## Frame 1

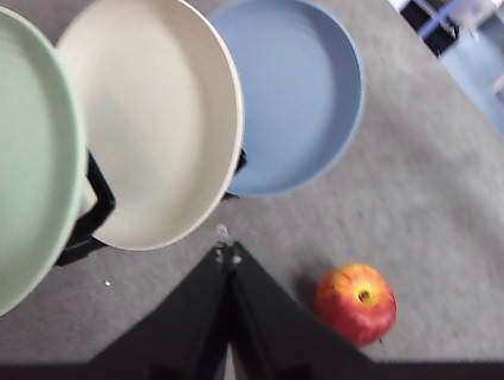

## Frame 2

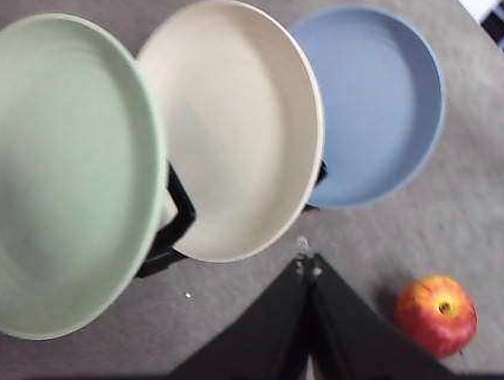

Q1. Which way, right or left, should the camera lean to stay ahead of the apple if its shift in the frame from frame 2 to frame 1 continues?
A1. Left

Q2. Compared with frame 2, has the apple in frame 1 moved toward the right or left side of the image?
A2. Left

